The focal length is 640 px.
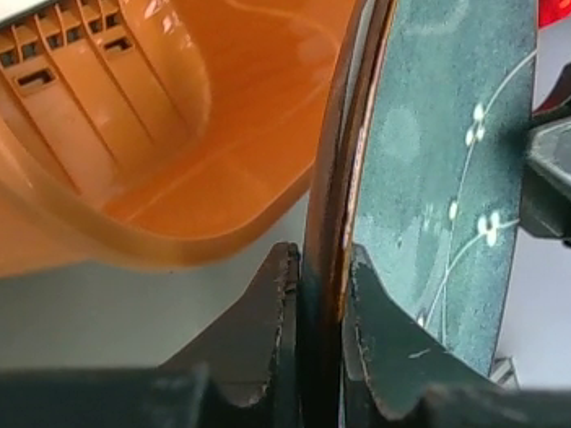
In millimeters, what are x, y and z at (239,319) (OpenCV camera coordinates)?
(-7, 16, 99)

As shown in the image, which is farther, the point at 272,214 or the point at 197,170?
the point at 197,170

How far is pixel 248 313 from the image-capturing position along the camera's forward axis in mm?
101

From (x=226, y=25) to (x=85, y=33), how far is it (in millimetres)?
91

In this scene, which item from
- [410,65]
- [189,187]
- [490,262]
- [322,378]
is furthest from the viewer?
[189,187]

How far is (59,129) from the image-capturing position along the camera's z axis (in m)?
0.34

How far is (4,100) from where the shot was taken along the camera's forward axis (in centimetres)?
31.9

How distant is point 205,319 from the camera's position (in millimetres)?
420

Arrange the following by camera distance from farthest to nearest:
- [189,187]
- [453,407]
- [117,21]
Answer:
[117,21], [189,187], [453,407]

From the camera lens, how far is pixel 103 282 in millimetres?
367

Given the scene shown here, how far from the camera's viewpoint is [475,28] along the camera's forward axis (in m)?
0.21

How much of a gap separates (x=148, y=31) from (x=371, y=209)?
0.922ft

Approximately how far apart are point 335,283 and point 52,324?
0.27 meters

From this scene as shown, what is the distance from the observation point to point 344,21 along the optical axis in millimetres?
374

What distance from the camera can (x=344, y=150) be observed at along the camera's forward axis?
0.11 m

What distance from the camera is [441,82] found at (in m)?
0.20

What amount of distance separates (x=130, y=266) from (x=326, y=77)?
0.699ft

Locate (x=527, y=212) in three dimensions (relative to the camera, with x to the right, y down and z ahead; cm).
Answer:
(11.2, -0.1, 28.9)

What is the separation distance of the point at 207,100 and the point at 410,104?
25.7 centimetres

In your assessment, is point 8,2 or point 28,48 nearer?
point 8,2

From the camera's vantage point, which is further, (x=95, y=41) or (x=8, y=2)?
(x=95, y=41)

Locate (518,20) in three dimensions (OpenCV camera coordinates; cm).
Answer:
(8.9, -7.4, 23.4)

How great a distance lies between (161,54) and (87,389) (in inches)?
15.45
